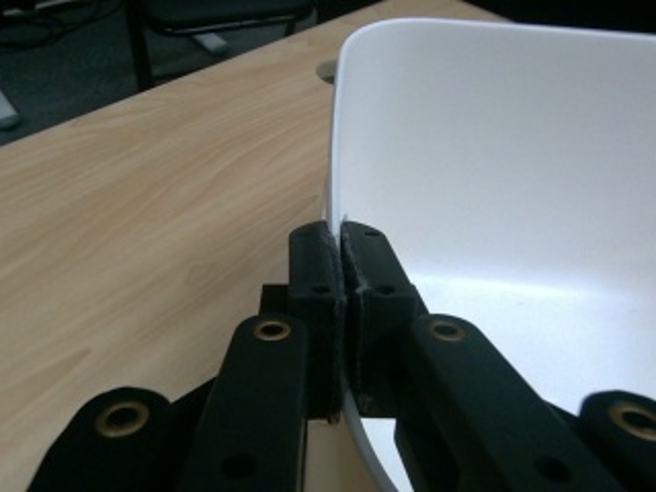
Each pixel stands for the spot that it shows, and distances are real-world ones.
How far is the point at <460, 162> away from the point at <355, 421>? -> approximately 6.8 inches
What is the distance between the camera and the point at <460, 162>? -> approximately 8.9 inches
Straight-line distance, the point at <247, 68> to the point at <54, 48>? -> approximately 60.4 inches
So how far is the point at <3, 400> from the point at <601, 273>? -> approximately 12.6 inches
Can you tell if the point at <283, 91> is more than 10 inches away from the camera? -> yep
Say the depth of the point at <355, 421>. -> approximately 3.1 inches
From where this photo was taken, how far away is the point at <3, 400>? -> approximately 8.0 inches
